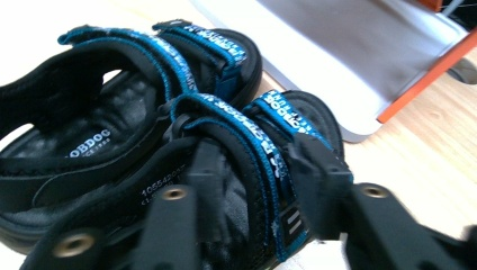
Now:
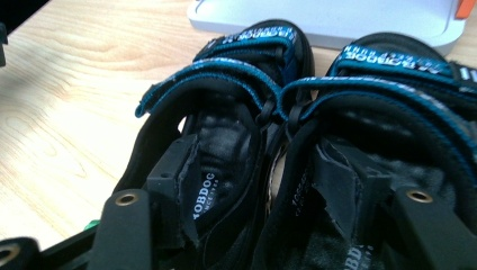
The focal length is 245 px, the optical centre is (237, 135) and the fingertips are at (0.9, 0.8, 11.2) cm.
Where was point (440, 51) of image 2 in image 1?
[345, 136]
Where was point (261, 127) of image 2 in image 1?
[160, 116]
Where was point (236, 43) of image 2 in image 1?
[193, 35]
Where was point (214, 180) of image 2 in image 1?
[106, 138]
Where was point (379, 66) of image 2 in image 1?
[282, 121]
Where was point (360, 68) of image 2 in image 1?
[268, 113]
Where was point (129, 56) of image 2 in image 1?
out of view
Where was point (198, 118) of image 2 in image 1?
[131, 78]
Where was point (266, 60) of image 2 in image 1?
[208, 64]
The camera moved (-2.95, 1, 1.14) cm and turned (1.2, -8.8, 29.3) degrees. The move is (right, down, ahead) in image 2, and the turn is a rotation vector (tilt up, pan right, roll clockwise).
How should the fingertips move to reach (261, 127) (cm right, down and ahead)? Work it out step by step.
In image 1: (160, 116)
Lens distortion: small
Without the rotation = (160, 116) rotated by (-1.2, 8.8, -29.3) degrees = (200, 151)
Disparity in x = 200 - 261 = -61 px
Pixels from centre = 200 - 237 = -37 px
Depth = (focal length × move right - pixels from centre × move ahead) / disparity = (245 × (-2.95) - (-37) × 1.14) / (-61) = (-722.75 - (-42.18)) / (-61) = -680.57 / (-61) = 11.2 cm
Right of the camera = (x - centre x) × depth / focal length = (261 - 237) × 11.2 / 245 = 1.1 cm
Down from the camera = (y - centre y) × depth / focal length = (127 - 135) × 11.2 / 245 = -0.4 cm
Offset = (right, down, depth) - fingertips = (1.1, -0.4, 11.2) - (0.9, 0.8, 11.2) = (0.2, -1.2, 0.0) cm
Would closing now pinch that exact spot? maybe
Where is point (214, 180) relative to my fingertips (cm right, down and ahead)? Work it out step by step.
In image 1: (106, 138)
Lens distortion: small
Without the rotation = (106, 138) rotated by (-1.2, 8.8, -29.3) degrees = (167, 193)
Disparity in x = 167 - 214 = -47 px
Pixels from centre = 167 - 237 = -70 px
Depth = (focal length × move right - pixels from centre × move ahead) / disparity = (245 × (-2.95) - (-70) × 1.14) / (-47) = (-722.75 - (-79.8)) / (-47) = -642.95 / (-47) = 13.7 cm
Right of the camera = (x - centre x) × depth / focal length = (214 - 237) × 13.7 / 245 = -1.3 cm
Down from the camera = (y - centre y) × depth / focal length = (180 - 135) × 13.7 / 245 = 2.5 cm
Offset = (right, down, depth) - fingertips = (-1.3, 2.5, 13.7) - (0.9, 0.8, 11.2) = (-2.2, 1.7, 2.5) cm
Would closing now pinch that exact spot? no
